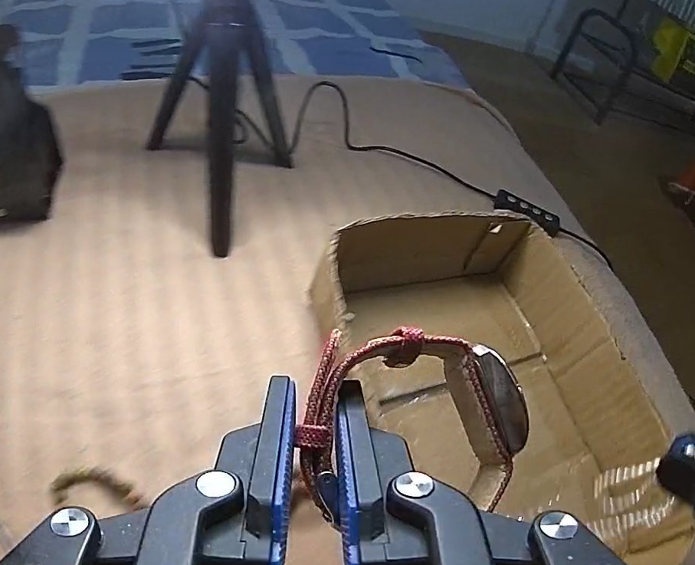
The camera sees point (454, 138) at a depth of 19.5 in.
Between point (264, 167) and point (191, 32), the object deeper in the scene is point (264, 167).
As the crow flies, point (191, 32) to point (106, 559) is 11.9 in.
